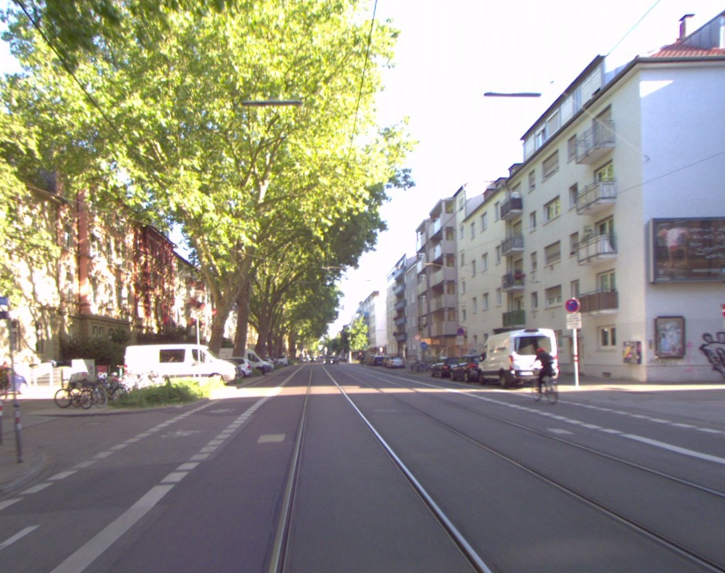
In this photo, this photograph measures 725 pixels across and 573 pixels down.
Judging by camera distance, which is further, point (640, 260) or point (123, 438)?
point (640, 260)

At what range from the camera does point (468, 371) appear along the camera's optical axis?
90.0 ft

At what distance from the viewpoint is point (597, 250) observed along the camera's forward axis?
2645 centimetres

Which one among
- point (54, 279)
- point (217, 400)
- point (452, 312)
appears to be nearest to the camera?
point (217, 400)

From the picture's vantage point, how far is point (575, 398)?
17.6 metres

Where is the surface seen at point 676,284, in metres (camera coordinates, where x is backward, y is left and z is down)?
(-23.85, -13.81, 0.14)

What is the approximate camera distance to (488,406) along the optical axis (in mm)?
15140

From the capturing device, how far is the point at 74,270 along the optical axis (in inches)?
1345

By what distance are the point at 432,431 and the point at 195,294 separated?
6601 cm

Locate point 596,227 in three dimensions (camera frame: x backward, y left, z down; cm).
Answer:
(-2809, -1201, -281)

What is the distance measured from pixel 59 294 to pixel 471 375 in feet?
88.9

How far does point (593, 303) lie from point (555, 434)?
18.2 m

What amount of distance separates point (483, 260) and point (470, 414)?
33289mm

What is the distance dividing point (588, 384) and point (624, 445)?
1517cm

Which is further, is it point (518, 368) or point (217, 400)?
point (518, 368)

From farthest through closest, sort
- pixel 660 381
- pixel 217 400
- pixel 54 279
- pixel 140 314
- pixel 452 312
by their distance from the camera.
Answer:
1. pixel 452 312
2. pixel 140 314
3. pixel 54 279
4. pixel 660 381
5. pixel 217 400

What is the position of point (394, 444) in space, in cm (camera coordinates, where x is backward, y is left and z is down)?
(-877, -55, 287)

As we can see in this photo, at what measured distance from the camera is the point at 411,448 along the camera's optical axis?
8.28 m

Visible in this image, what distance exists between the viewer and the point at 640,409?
552 inches

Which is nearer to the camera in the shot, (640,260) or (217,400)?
(217,400)

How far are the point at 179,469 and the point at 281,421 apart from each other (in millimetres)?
4977

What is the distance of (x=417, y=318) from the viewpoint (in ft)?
237

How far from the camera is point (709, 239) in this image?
23861 mm
